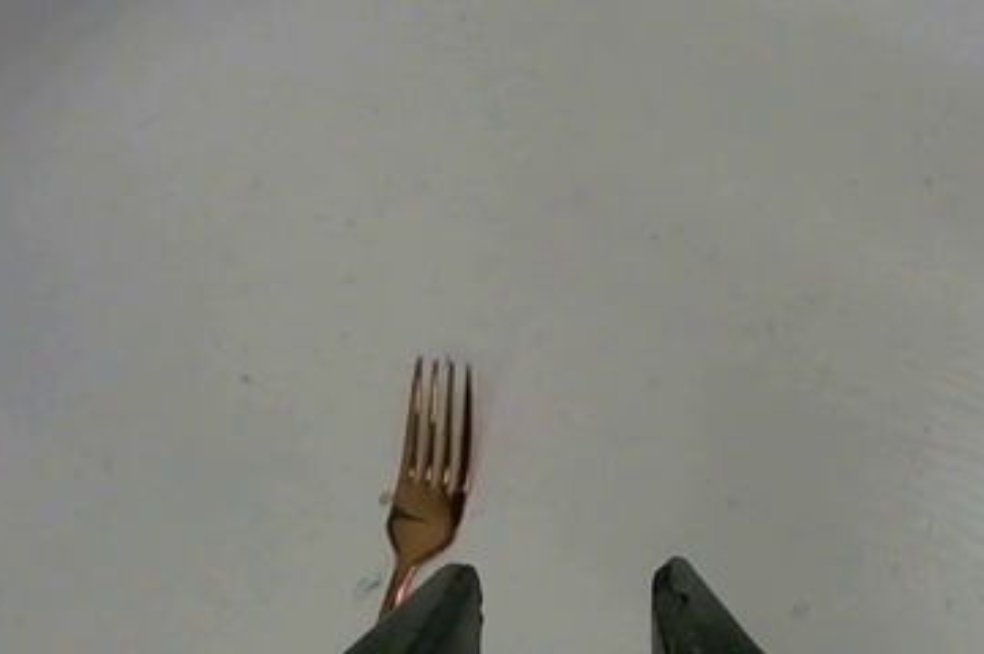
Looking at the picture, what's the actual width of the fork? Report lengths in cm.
2.2 cm
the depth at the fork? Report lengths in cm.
32.6 cm
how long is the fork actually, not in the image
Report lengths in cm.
6.5 cm
